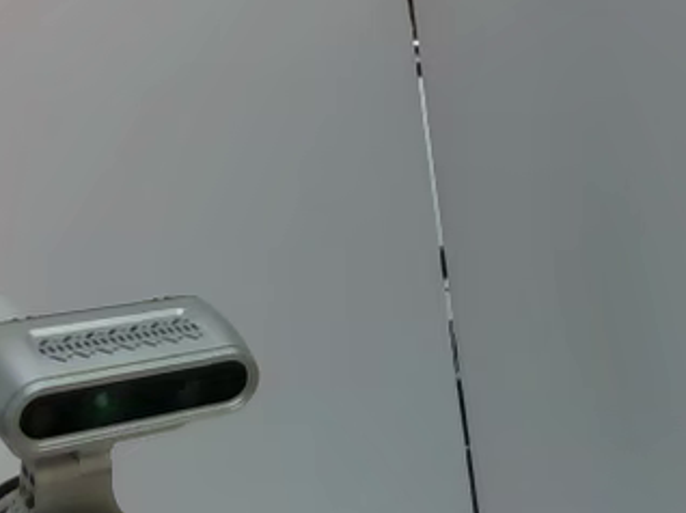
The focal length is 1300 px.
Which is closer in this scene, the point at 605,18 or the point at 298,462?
the point at 605,18

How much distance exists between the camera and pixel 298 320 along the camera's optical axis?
1.01m

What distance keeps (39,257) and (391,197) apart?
10.80 inches

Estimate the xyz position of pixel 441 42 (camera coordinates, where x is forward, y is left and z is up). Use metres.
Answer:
(1.025, -0.076, 0.166)

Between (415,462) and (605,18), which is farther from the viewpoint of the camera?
(415,462)

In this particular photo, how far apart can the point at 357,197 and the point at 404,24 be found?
5.71 inches

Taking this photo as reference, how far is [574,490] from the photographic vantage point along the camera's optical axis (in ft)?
3.04

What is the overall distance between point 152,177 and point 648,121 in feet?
1.21

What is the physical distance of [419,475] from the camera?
104.4 cm

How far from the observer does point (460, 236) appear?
40.60 inches

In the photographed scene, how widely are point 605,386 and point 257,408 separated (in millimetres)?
271

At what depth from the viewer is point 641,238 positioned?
2.715ft

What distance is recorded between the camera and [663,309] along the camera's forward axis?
817mm

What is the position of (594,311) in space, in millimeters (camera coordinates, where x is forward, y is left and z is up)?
(882, -171, -37)

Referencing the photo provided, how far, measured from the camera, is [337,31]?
103.8cm

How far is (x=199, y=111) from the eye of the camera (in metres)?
0.99

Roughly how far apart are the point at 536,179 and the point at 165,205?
0.889ft

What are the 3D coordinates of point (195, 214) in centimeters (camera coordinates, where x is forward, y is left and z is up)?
(98.5, 10.8, 3.0)

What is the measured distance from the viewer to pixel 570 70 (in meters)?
0.88

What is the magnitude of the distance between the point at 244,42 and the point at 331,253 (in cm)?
17.0
